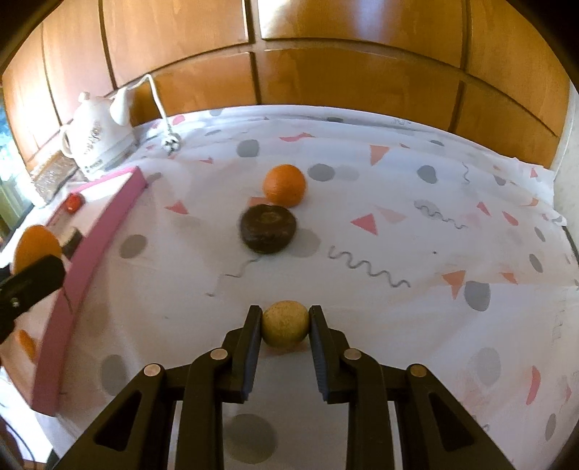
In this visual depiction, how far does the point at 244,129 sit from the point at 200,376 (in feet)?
1.18

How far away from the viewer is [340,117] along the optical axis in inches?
13.12

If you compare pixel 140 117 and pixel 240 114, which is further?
pixel 140 117

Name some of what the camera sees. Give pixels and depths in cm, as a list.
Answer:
- counter [398, 235]: 17.5 cm
- small tan fruit [286, 325]: 10.3 cm

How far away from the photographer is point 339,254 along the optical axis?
0.545 feet

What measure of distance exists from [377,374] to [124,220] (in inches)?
10.30

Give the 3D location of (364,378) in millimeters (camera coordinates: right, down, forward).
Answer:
(27, 42, 62)

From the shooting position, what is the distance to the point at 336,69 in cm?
27.8

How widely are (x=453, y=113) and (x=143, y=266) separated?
52.4cm

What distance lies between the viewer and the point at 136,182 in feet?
0.73

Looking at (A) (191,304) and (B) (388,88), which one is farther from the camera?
(B) (388,88)

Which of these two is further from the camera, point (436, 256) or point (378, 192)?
point (378, 192)

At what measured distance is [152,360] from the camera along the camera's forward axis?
0.371 feet

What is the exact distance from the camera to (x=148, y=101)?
354mm

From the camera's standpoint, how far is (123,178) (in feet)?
0.76

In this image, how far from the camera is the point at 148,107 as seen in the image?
0.37 meters

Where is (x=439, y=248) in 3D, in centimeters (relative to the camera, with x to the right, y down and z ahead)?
(13.6, -0.3, 16.3)

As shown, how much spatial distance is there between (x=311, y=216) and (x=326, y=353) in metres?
0.14
